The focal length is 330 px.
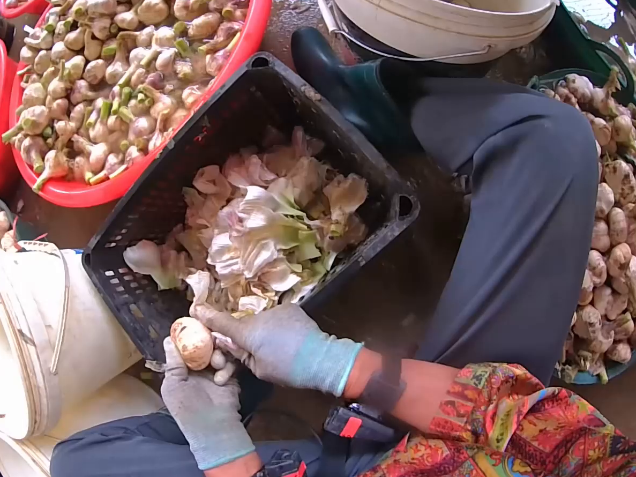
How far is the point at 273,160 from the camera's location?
54.1 centimetres

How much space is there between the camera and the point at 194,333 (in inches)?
11.81

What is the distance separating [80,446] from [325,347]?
12.79 inches

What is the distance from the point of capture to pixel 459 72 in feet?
1.170

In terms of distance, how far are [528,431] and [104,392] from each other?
0.808 metres

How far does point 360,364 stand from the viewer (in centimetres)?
30.2

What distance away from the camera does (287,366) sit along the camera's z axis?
0.295 meters

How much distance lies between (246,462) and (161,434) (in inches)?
6.57

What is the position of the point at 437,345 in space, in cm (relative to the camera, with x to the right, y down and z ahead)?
(13.4, 11.6, 33.5)

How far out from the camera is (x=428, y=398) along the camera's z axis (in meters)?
0.280

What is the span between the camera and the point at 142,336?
435 millimetres

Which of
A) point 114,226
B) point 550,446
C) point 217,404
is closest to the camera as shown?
point 550,446

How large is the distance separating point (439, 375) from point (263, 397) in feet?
1.237

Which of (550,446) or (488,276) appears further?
(488,276)

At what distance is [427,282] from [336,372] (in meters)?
0.369

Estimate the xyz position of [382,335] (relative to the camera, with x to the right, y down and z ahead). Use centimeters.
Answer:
(12.9, 18.7, 61.7)

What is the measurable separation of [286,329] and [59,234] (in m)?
0.771

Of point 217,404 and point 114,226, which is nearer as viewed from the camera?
point 217,404

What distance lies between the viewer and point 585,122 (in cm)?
21.9

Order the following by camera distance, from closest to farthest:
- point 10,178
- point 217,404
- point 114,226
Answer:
point 217,404 → point 114,226 → point 10,178

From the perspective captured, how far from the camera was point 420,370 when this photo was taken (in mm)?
302

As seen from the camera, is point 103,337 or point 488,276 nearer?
point 488,276

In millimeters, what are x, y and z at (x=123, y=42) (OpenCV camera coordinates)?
(-344, -368, 452)
